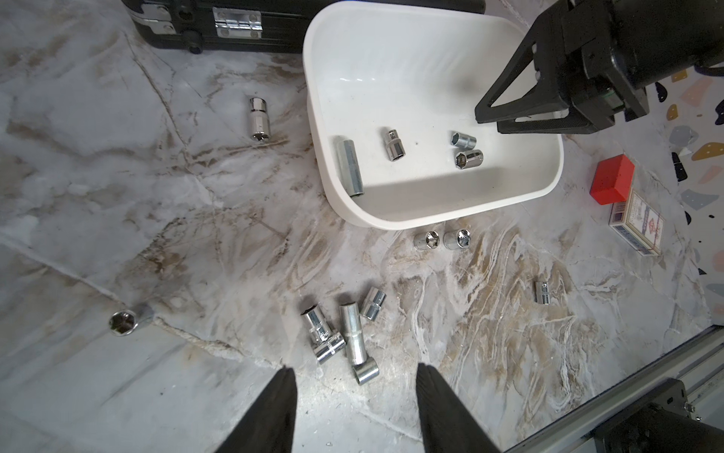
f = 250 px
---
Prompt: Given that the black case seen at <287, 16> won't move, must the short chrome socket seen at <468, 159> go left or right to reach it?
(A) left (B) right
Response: (A)

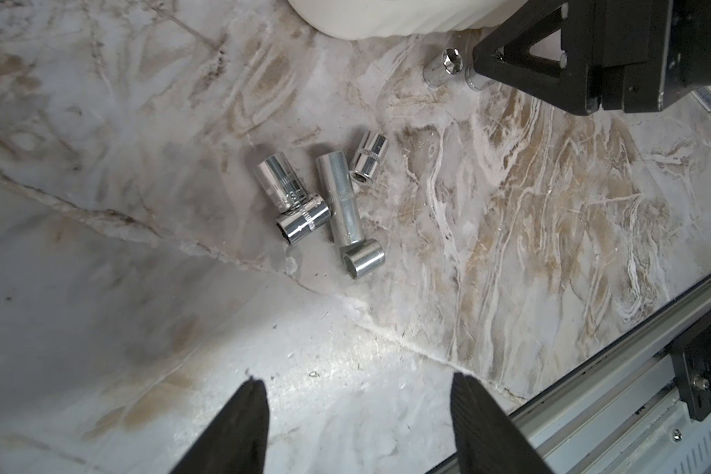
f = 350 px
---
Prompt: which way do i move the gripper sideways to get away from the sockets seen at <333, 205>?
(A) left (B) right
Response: (B)

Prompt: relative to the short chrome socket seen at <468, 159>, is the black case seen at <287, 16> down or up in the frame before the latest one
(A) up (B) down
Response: (A)

